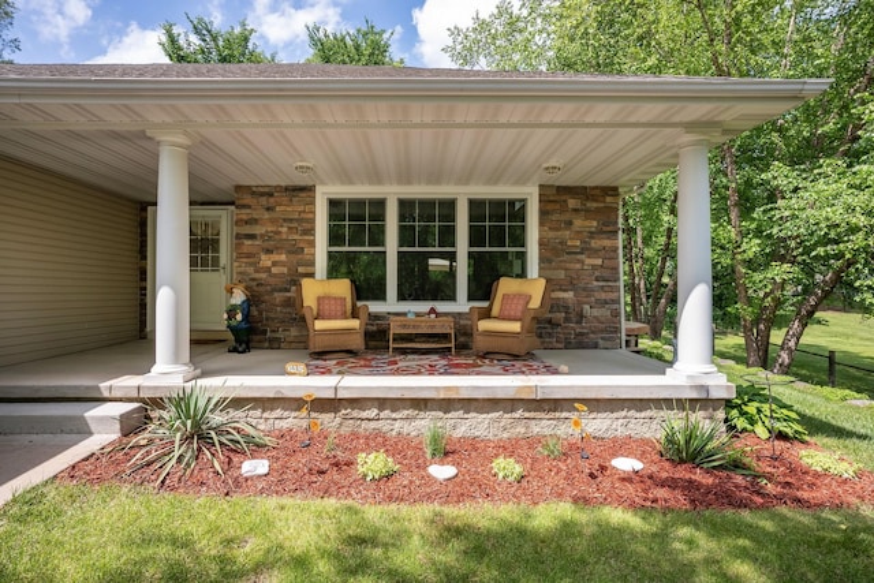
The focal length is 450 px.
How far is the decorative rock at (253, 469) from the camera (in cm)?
285.5
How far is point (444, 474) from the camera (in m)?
2.873
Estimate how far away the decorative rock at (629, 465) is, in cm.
304.3
